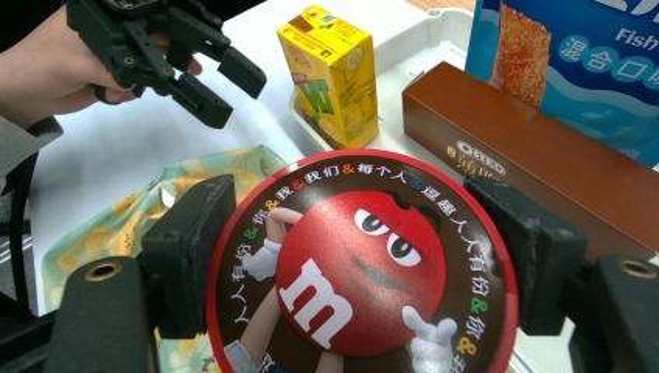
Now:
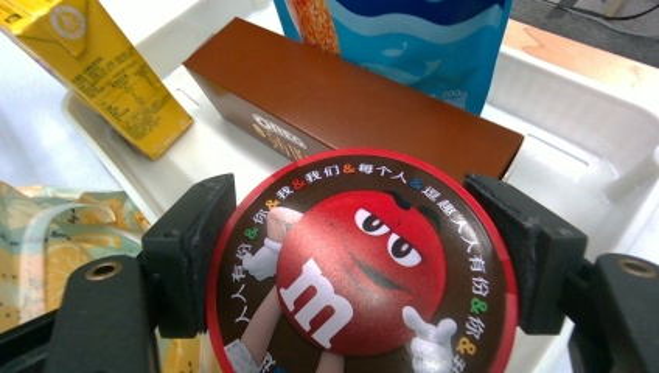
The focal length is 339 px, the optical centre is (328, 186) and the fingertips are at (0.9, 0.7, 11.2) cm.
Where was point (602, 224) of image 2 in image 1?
out of view
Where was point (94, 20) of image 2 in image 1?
[365, 58]
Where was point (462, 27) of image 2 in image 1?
out of view
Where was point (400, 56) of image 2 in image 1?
[598, 119]
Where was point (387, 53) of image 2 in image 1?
[587, 115]
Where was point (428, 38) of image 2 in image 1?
[632, 111]
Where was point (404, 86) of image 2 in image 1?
[591, 139]
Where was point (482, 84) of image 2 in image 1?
[656, 148]
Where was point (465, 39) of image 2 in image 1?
out of view
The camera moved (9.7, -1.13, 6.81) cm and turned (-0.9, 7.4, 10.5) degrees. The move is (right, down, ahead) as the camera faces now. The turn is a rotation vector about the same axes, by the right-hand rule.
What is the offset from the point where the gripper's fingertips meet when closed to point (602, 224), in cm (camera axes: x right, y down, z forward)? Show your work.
Same point in image 1: out of view, so can't triangulate
Depth by eye ≈ 16.5 cm
Right of the camera ≈ 13.5 cm
Down from the camera ≈ 1.9 cm
From the fingertips = (right, down, depth) - fingertips = (13.5, 1.9, 16.5) - (0.9, 0.7, 11.2) = (12.6, 1.2, 5.3) cm
If I closed now, would that point be between the fingertips? no
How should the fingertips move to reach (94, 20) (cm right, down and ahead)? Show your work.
Same point in image 1: (365, 58)
Lens distortion: small
Without the rotation = (365, 58) rotated by (0.9, -7.4, -10.5) degrees = (297, 51)
Parallax in x = 297 - 94 = 203 px
Pixels from centre = 297 - 328 = -31 px
Depth = (focal length * move right - pixels from centre * move ahead) / parallax = (339 * 9.7 - (-31) * 6.81) / 203 = (3288.3 - (-211.11)) / 203 = 3499.41 / 203 = 17.2 cm
Right of the camera = (x - centre x) * depth / focal length = (94 - 328) * 17.2 / 339 = -11.9 cm
Down from the camera = (y - centre y) * depth / focal length = (20 - 186) * 17.2 / 339 = -8.4 cm
From the fingertips = (right, down, depth) - fingertips = (-11.9, -8.4, 17.2) - (0.9, 0.7, 11.2) = (-12.8, -9.1, 6.0) cm
If I closed now, would that point be between the fingertips? no
